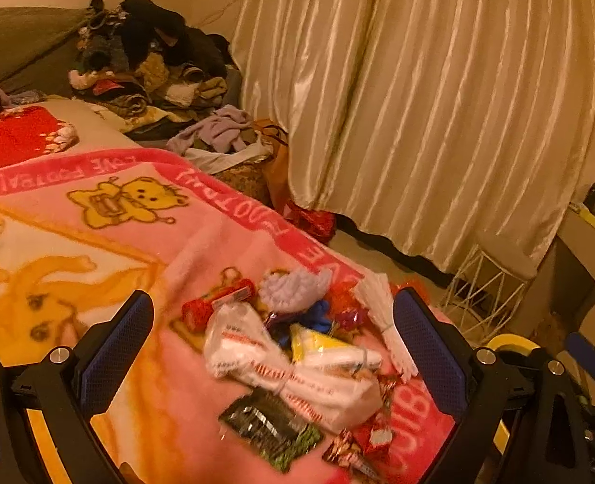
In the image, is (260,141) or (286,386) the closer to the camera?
(286,386)

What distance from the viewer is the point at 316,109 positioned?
141.5cm

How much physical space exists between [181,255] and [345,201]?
1.351 m

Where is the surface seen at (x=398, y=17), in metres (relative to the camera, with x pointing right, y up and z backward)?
(0.550, 1.113, -1.114)

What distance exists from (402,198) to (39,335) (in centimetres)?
151.6

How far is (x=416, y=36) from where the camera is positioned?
43.87 inches

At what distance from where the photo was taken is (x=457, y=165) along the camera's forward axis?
4.110 feet

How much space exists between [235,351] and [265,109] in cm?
172.6

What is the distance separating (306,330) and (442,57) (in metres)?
1.450

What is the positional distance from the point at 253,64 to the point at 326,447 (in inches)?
76.10

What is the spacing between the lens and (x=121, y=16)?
1.020 m

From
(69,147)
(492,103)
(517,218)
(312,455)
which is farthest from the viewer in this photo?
(517,218)

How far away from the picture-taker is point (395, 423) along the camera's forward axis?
0.836ft

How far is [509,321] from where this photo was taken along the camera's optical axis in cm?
131.0

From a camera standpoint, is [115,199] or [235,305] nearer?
[235,305]

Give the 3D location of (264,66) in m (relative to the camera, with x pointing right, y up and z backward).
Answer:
(-0.185, 1.081, -1.590)

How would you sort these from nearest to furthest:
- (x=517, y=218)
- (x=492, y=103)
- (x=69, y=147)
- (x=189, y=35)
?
1. (x=69, y=147)
2. (x=492, y=103)
3. (x=517, y=218)
4. (x=189, y=35)

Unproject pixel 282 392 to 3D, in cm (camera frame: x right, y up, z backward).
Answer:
(-1.0, -13.0, -23.0)

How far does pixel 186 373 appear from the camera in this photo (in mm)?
232

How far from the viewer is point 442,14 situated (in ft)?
3.282

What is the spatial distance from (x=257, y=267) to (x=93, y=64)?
148.1 cm

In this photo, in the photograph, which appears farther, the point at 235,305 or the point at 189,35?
the point at 189,35

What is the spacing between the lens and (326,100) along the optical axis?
1.382 meters
